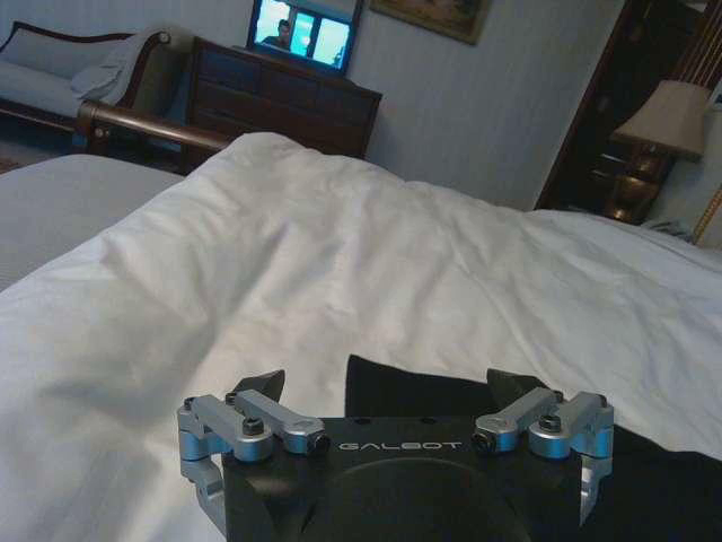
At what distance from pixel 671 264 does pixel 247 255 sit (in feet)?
3.48

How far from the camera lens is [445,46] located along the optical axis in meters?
3.15

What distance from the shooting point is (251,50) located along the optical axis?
2.99 m

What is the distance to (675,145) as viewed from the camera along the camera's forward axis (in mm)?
2115

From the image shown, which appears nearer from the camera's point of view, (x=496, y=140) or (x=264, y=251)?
(x=264, y=251)

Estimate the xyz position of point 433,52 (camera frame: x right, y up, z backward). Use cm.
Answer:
(50.1, 159.6, -315.2)

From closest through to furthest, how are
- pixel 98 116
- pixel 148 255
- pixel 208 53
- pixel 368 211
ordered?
pixel 148 255, pixel 368 211, pixel 98 116, pixel 208 53

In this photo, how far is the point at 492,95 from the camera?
10.845 ft

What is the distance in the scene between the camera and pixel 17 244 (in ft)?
2.41

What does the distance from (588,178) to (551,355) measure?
330.2 cm

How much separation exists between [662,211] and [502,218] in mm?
1694

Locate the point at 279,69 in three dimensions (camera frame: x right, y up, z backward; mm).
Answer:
(-505, 1248, -2666)

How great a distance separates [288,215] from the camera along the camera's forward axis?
674mm

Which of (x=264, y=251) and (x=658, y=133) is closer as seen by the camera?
(x=264, y=251)

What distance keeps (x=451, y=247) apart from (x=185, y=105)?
108.48 inches

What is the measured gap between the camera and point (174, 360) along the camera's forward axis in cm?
31.3

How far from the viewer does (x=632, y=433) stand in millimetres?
392

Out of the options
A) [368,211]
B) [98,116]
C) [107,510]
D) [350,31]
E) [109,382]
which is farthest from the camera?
[350,31]

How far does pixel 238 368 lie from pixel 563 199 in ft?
11.79

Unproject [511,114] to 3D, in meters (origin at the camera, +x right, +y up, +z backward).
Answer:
(1.128, 1.235, -3.374)

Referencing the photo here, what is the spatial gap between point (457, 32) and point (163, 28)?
1.93 metres

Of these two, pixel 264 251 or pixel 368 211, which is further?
pixel 368 211

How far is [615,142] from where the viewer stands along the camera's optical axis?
3.19 metres
